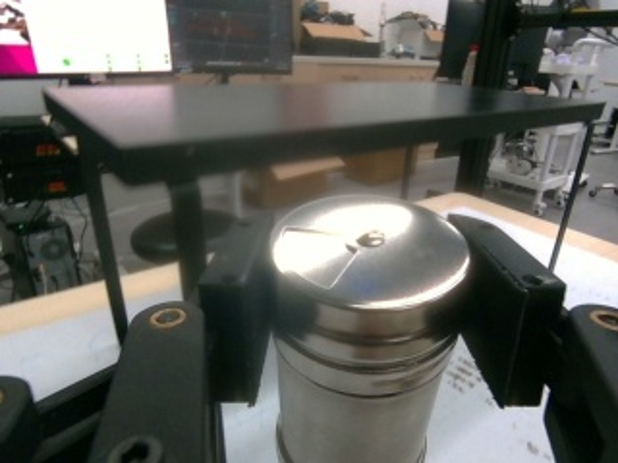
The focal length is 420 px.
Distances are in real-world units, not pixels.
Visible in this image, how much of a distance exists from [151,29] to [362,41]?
1.829 m

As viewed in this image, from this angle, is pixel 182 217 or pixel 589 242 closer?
pixel 182 217

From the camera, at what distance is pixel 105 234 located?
0.338 m

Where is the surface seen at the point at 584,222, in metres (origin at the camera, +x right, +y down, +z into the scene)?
(1.632, -0.051, 2.431)

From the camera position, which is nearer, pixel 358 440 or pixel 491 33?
pixel 358 440

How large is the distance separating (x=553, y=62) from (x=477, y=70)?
3.805 feet

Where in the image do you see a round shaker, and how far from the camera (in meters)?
(364, 319), 0.063 meters

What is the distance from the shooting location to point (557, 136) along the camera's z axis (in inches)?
92.91

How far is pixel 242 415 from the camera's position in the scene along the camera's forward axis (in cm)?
30.8

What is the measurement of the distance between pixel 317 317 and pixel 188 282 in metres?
0.115

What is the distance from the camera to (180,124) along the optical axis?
18.7 centimetres

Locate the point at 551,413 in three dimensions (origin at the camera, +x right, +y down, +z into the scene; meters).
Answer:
(0.040, 0.030, 0.068)

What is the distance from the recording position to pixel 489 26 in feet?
4.357

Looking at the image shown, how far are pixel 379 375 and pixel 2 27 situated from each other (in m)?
1.638

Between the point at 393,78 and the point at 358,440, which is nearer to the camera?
the point at 358,440

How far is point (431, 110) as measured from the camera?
255 mm

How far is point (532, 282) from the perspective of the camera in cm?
7.0

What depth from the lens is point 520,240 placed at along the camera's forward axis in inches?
23.77
